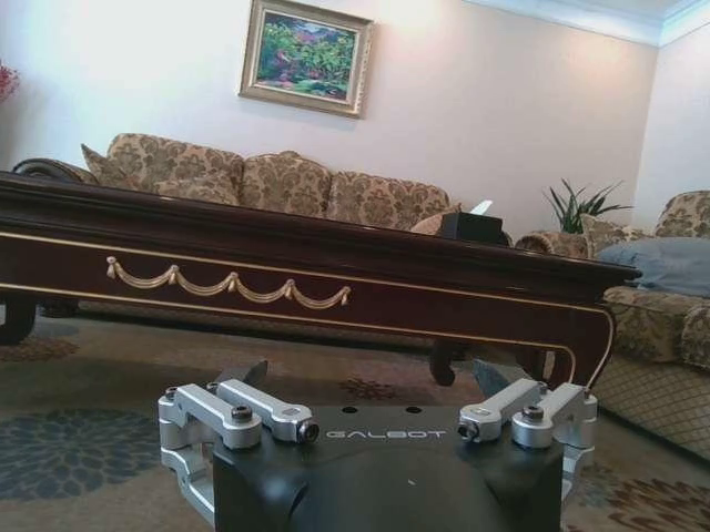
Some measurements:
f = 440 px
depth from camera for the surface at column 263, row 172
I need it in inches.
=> 101.5 in.
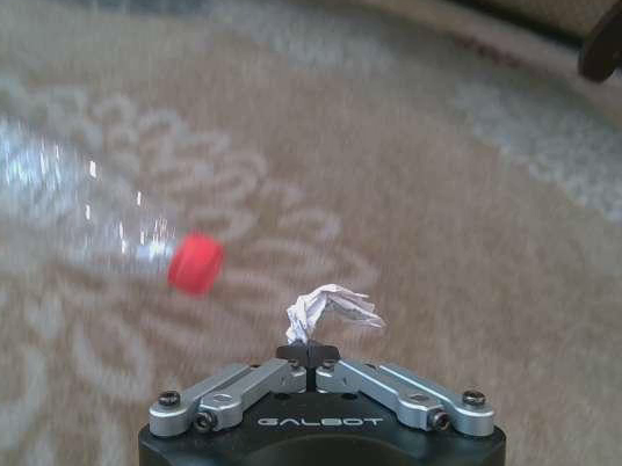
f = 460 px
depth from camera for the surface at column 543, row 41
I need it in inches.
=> 61.1 in.
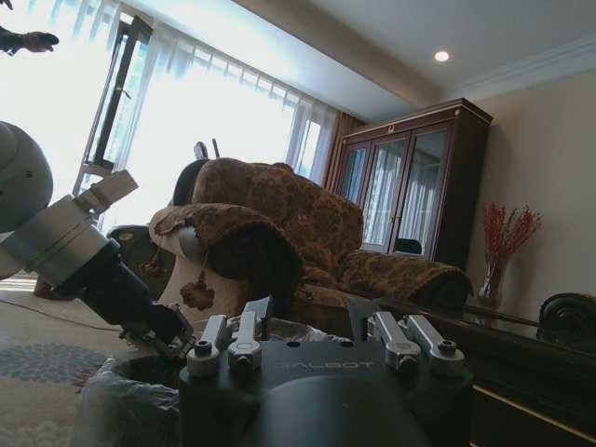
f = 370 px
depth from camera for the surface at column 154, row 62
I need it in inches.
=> 128.4 in.
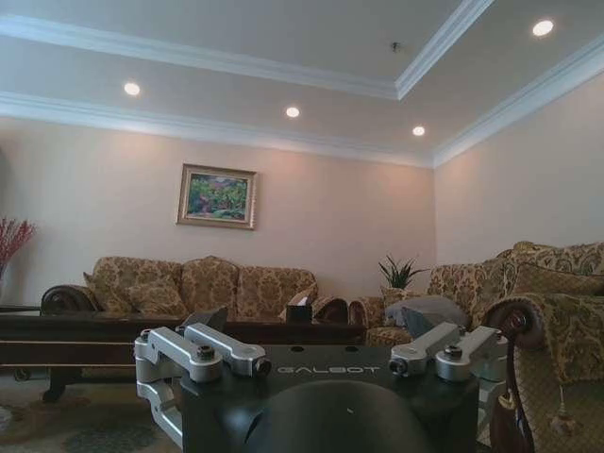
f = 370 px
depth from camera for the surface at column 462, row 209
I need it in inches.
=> 156.9 in.
